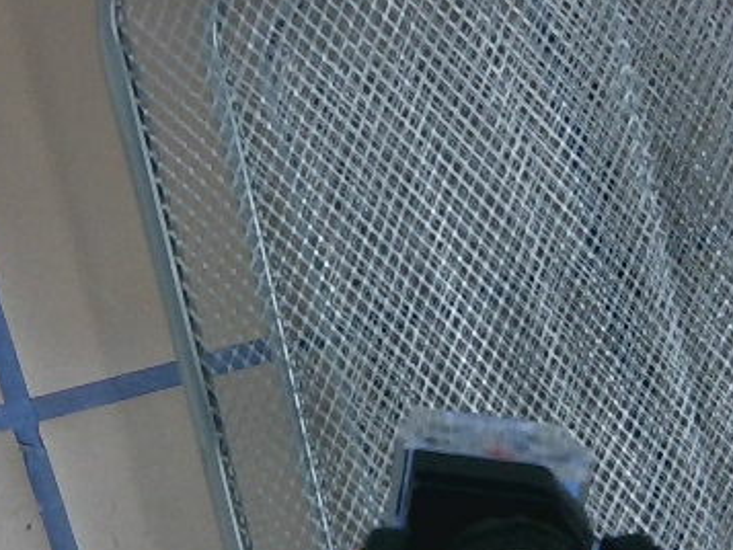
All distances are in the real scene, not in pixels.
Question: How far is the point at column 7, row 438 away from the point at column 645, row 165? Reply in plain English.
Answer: Straight-line distance, the point at column 7, row 438 to the point at column 645, row 165: 26.7 cm.

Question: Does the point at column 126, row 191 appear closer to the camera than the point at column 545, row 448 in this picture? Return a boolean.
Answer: false

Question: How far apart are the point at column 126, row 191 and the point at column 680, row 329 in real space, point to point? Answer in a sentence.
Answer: The distance from the point at column 126, row 191 to the point at column 680, row 329 is 21.3 cm.

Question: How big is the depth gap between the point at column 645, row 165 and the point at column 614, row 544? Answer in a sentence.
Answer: The point at column 645, row 165 sits deeper in the scene than the point at column 614, row 544, by 17.4 cm.

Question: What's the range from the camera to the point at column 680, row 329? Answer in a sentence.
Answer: In this image, the depth of the point at column 680, row 329 is roughly 33.1 cm.

